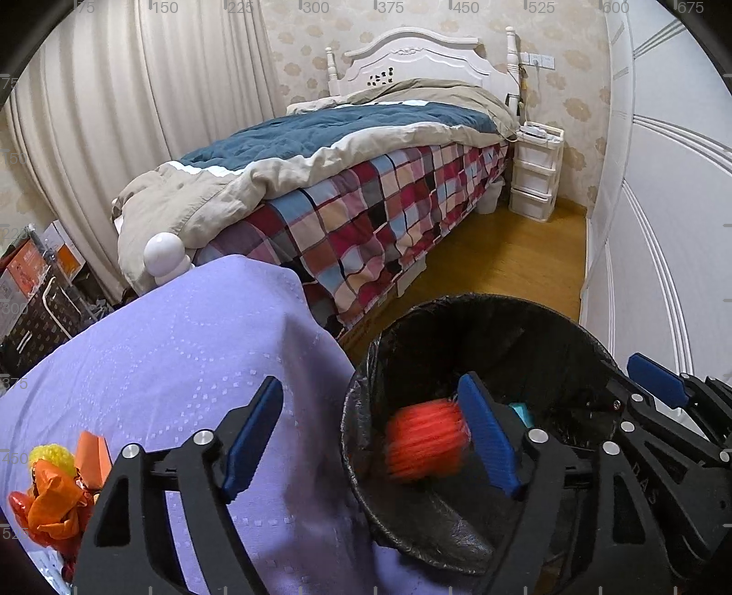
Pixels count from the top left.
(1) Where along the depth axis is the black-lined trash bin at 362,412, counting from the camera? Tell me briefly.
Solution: Somewhere near 22.3 centimetres.
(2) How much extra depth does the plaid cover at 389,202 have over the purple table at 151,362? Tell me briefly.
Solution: About 47.1 centimetres.
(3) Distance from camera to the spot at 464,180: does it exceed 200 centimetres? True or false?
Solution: False
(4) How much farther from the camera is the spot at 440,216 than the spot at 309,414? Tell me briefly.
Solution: Around 69.1 centimetres, I think.
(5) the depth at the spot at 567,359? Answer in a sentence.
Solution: It's roughly 25.0 centimetres from the lens.
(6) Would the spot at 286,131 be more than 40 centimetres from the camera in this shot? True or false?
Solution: True
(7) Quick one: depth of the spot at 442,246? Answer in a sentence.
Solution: It's 133.4 centimetres away.
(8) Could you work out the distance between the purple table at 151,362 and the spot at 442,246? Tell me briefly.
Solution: roughly 132.1 centimetres
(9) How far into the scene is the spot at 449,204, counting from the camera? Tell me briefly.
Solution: Roughly 92.4 centimetres from the viewpoint.
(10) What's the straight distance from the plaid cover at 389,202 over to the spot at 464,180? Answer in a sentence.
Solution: The distance is about 50.6 centimetres.
